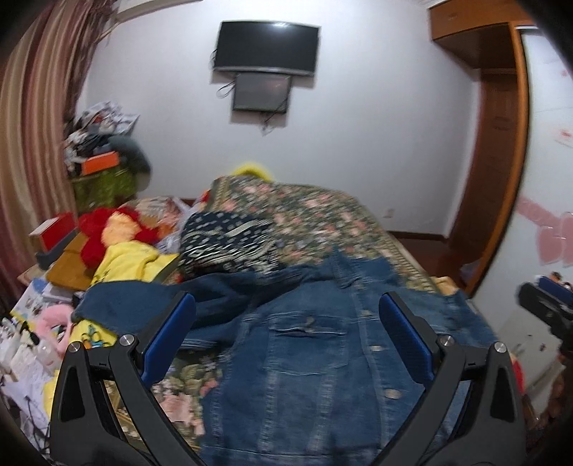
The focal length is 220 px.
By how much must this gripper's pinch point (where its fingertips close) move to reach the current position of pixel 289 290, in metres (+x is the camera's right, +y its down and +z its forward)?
(0.007, 0.088, 0.324)

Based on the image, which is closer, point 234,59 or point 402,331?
point 402,331

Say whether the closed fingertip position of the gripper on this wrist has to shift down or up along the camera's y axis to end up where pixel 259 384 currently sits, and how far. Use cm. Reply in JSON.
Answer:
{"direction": "down", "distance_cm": 16.0}

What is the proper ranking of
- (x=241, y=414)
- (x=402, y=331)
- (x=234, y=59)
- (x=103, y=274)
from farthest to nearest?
(x=234, y=59)
(x=103, y=274)
(x=241, y=414)
(x=402, y=331)

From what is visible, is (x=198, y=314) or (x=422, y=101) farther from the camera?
(x=422, y=101)

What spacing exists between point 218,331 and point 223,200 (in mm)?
533

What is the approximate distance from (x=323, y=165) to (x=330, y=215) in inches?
38.10

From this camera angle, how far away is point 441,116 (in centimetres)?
146.8

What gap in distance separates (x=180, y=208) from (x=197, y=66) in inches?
44.25

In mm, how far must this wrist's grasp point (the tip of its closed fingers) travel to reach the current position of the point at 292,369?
196

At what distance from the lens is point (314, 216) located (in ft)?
2.712

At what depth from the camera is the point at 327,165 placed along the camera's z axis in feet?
5.473

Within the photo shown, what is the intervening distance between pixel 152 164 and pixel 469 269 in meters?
2.720

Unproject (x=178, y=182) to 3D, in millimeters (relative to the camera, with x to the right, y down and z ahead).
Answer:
(-872, -403, 1606)

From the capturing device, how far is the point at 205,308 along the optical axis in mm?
348

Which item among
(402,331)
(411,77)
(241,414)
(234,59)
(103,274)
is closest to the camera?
(402,331)

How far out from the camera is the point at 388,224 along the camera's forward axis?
198.3 centimetres

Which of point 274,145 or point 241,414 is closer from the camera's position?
point 241,414

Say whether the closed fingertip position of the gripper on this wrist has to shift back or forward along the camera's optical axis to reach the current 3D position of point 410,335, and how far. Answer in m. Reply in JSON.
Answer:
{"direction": "back", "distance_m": 0.055}

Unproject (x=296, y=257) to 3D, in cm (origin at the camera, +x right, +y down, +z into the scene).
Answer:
(2.6, 6.6, 56.5)

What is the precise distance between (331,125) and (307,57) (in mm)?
571

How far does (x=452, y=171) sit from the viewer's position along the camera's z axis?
1734 millimetres

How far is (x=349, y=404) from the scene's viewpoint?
187mm

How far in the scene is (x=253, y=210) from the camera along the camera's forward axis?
783 millimetres

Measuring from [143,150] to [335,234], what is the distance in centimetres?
166.7

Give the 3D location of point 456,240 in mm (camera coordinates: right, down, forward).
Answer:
(1818, 86, 1833)

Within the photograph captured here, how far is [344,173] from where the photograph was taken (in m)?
1.711
